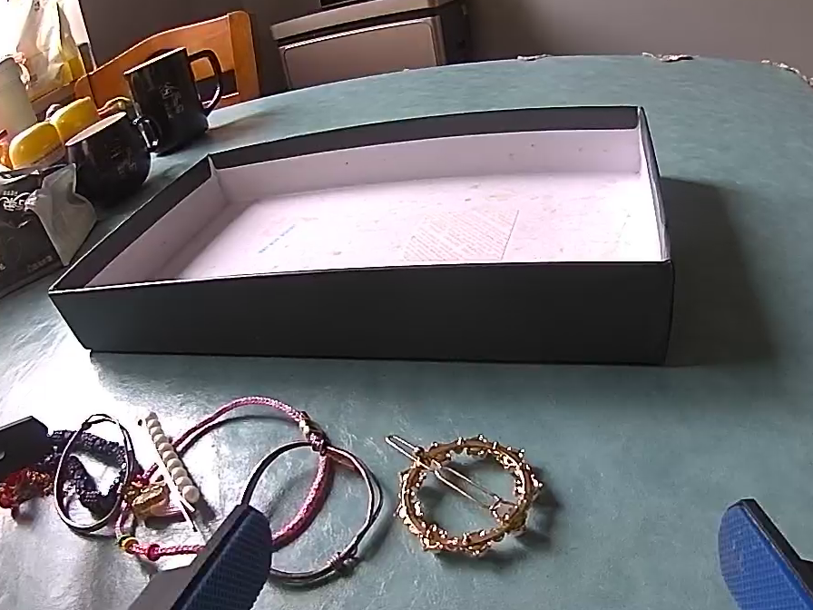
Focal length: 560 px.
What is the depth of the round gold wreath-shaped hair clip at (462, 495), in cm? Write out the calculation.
Real size ~ 4.0 cm
Endpoints: (399, 495), (536, 496)
Size in the image = sqrt((536 - 399)**2 + (496 - 495)**2) = 137 px
Distance from the camera = focal length * real size / size in the image = 560 * 4.0 / 137 = 16.4 cm
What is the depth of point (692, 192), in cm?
28.6
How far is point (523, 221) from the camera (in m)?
0.275
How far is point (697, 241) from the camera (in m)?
0.247
